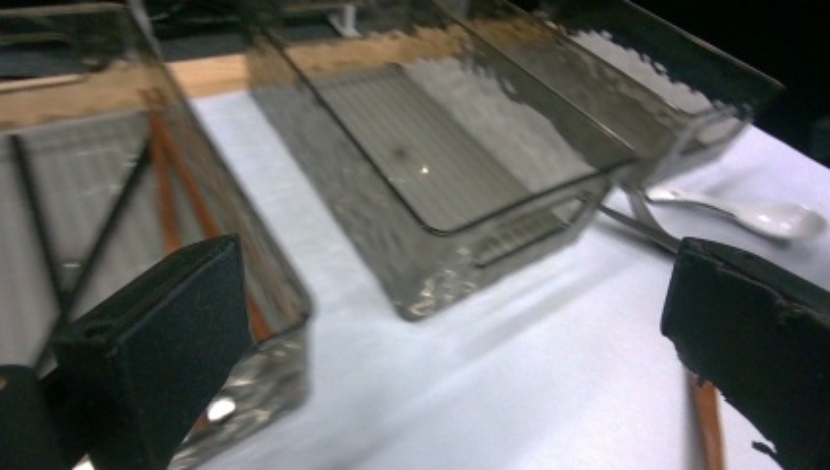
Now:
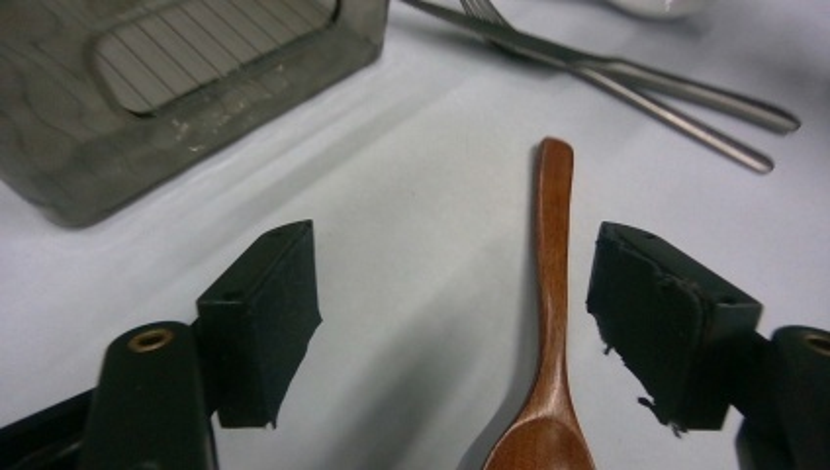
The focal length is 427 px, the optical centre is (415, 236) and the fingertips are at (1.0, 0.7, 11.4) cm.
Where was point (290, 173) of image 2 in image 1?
[527, 309]
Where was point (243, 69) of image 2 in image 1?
[525, 246]
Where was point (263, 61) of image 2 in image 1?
[534, 242]
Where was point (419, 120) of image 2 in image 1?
[605, 287]
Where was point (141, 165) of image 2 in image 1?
[456, 291]
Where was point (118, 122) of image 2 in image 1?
[465, 269]
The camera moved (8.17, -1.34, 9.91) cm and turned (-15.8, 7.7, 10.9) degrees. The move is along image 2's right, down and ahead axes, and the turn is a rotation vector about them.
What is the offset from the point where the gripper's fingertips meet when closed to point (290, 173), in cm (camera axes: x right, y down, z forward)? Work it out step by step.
In image 1: (527, 309)
Lens distortion: small
With the camera's turn undone = (527, 309) rotated by (15.8, -7.7, -10.9) degrees = (467, 174)
Disparity in x = 467 - 290 = 177 px
Pixels from centre = 467 - 415 = 52 px
Depth = (focal length * move right - pixels from centre * move ahead) / disparity = (427 * 8.17 - 52 * 9.91) / 177 = (3488.59 - 515.32) / 177 = 2973.27 / 177 = 16.8 cm
Right of the camera = (x - centre x) * depth / focal length = (290 - 415) * 16.8 / 427 = -4.9 cm
Down from the camera = (y - centre y) * depth / focal length = (173 - 236) * 16.8 / 427 = -2.5 cm
From the fingertips = (right, down, depth) - fingertips = (-4.9, -2.5, 16.8) - (1.0, 0.7, 11.4) = (-5.9, -3.2, 5.4) cm
Between the fingers? no
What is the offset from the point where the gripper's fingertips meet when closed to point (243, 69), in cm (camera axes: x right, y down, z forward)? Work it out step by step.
In image 1: (525, 246)
Lens distortion: small
With the camera's turn undone = (525, 246) rotated by (15.8, -7.7, -10.9) degrees = (457, 112)
Disparity in x = 457 - 243 = 214 px
Pixels from centre = 457 - 415 = 42 px
Depth = (focal length * move right - pixels from centre * move ahead) / disparity = (427 * 8.17 - 42 * 9.91) / 214 = (3488.59 - 416.22) / 214 = 3072.37 / 214 = 14.4 cm
Right of the camera = (x - centre x) * depth / focal length = (243 - 415) * 14.4 / 427 = -5.8 cm
Down from the camera = (y - centre y) * depth / focal length = (69 - 236) * 14.4 / 427 = -5.6 cm
From the fingertips = (right, down, depth) - fingertips = (-5.8, -5.6, 14.4) - (1.0, 0.7, 11.4) = (-6.8, -6.3, 3.0) cm
Between the fingers? no
